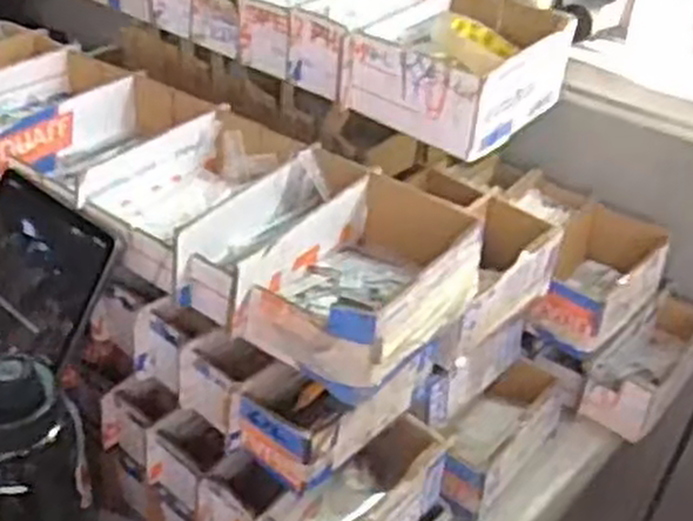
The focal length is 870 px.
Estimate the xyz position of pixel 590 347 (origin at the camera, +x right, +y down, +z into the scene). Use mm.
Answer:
(243, 86, 890)

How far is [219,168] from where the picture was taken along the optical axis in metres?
0.82

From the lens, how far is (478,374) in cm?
83.8

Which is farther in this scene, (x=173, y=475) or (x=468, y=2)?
(x=468, y=2)

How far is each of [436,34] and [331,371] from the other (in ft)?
1.15

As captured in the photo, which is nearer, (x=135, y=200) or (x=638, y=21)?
(x=135, y=200)

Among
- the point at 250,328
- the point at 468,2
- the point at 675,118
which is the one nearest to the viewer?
the point at 250,328

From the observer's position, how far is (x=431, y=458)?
693 mm

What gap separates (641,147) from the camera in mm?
968

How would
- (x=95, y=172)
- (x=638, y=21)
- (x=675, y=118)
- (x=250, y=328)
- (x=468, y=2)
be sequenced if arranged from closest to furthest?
(x=250, y=328)
(x=95, y=172)
(x=468, y=2)
(x=675, y=118)
(x=638, y=21)

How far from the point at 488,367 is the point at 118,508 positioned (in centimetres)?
37.2

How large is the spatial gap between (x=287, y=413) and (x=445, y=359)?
168 millimetres

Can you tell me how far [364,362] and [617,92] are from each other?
21.57 inches

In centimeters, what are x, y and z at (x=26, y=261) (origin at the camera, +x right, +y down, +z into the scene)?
(-27.3, 0.1, 72.8)

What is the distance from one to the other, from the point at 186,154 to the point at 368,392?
310 millimetres

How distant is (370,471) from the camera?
0.74 meters

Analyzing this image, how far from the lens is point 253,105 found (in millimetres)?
875

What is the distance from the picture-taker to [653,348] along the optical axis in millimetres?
1032

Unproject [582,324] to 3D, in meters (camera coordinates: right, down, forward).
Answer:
(0.232, 0.062, 0.877)

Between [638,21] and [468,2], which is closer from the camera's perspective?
[468,2]

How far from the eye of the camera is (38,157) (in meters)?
0.80

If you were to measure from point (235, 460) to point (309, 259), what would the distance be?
0.17 meters

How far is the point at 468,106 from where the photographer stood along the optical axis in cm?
69.0
